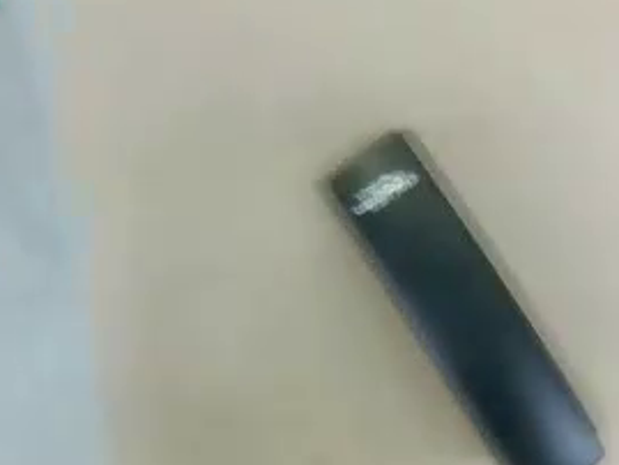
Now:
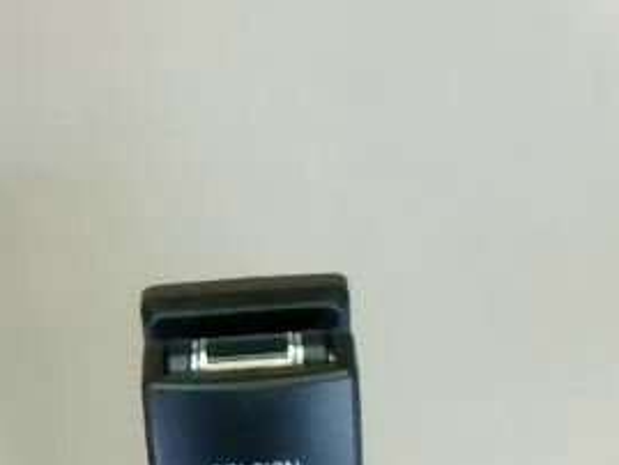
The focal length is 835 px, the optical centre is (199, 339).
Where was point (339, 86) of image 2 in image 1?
hidden
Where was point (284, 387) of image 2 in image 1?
moved
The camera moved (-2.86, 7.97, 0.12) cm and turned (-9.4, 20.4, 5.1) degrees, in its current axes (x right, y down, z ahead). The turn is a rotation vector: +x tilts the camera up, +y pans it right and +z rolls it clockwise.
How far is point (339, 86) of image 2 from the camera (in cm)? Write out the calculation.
In image 1: hidden, so can't triangulate
Depth by eye: about 29.4 cm
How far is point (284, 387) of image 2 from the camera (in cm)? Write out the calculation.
In image 1: it moved, so can't triangulate
Depth by eye: about 10.5 cm
